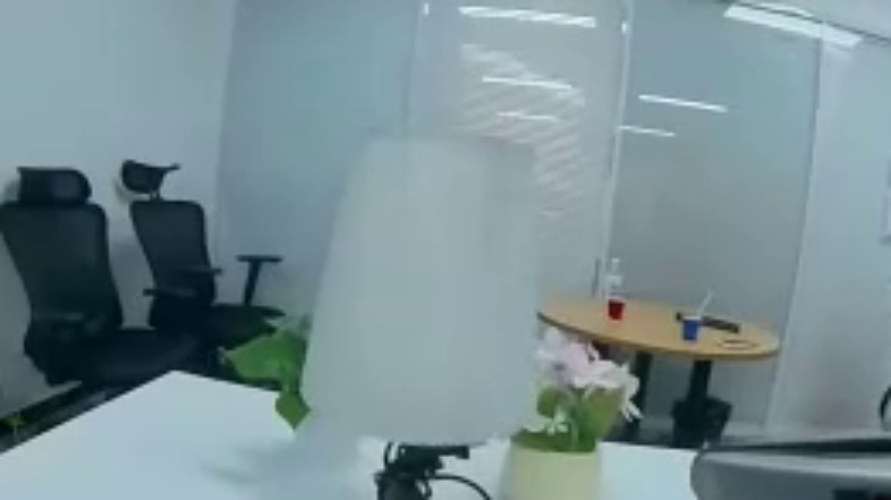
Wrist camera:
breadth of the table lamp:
0.127 meters.
